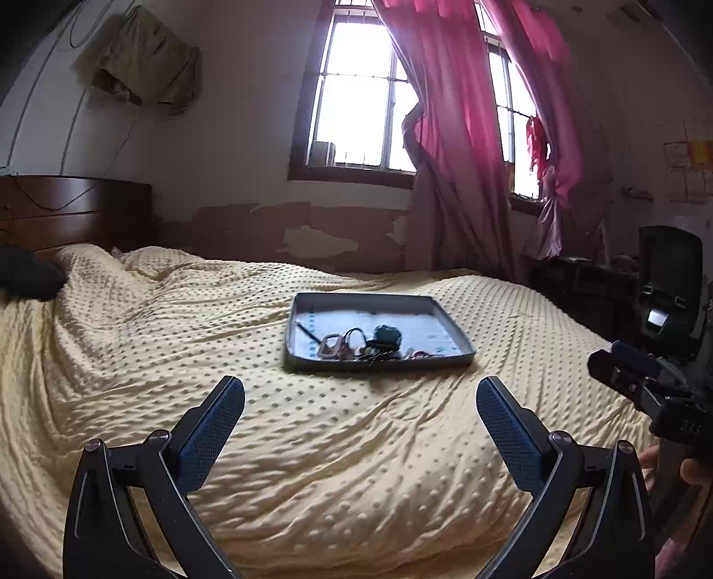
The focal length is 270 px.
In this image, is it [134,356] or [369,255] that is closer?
[134,356]

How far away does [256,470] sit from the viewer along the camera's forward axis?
0.728 feet

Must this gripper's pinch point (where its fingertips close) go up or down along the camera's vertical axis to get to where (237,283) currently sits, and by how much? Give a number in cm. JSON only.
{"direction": "up", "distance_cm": 8.2}

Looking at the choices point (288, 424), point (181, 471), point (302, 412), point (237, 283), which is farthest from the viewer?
point (237, 283)

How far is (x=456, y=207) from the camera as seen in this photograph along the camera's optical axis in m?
1.271

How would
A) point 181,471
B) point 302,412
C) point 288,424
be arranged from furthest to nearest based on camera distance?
point 302,412 → point 288,424 → point 181,471

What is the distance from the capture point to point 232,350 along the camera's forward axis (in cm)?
42.4

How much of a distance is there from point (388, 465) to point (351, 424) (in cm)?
7.2

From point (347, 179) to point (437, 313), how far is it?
3.065 feet

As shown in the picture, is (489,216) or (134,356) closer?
(134,356)

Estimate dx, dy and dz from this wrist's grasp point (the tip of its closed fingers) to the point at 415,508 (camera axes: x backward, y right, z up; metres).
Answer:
(-0.076, 0.057, -0.170)

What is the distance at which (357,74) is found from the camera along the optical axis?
3.907 feet

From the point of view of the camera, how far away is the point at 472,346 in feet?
1.655

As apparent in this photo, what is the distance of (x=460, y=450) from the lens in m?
0.274

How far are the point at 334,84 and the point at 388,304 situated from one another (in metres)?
1.393

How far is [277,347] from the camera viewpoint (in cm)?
48.2

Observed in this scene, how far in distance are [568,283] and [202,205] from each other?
1985mm

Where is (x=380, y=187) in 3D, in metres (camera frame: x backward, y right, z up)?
(-1.302, 0.113, 0.569)

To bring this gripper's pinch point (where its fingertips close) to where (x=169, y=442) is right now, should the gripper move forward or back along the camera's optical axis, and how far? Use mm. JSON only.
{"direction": "back", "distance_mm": 71}

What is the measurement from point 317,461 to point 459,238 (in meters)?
1.300

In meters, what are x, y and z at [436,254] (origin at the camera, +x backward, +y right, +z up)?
(-1.325, 0.395, 0.229)

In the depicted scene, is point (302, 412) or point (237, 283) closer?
point (302, 412)

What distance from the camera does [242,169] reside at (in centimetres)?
124.4

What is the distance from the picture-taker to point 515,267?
1.228 meters

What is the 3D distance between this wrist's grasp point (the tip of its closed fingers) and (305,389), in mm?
264

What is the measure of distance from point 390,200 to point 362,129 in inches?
18.68

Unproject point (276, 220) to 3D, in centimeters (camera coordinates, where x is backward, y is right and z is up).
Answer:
(-132.6, -42.2, 41.1)
